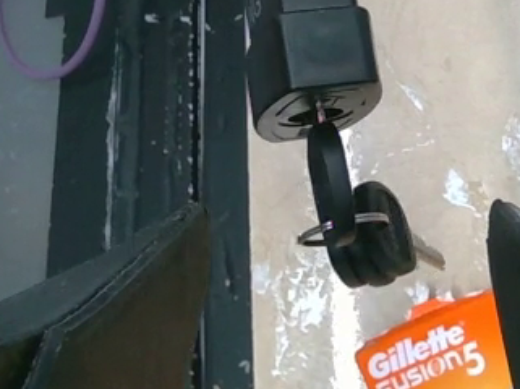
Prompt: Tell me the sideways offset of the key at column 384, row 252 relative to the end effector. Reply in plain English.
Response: Centering the tool tip on the key at column 384, row 252 calls for a sideways translation of 0.9 cm right.

